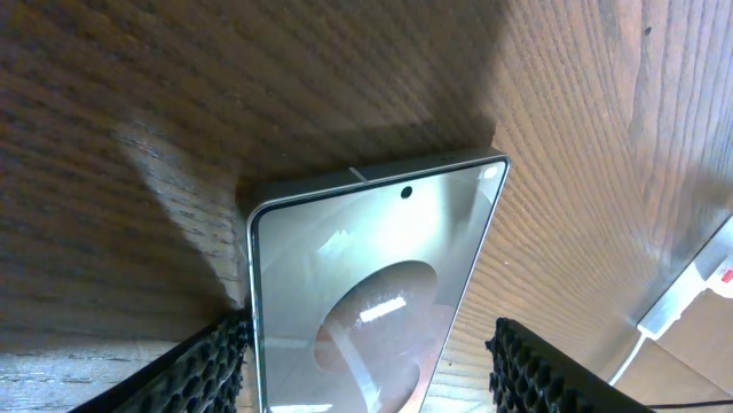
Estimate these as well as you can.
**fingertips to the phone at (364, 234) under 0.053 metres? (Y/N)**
Y

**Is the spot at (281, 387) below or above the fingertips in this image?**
below

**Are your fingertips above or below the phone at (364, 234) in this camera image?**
below

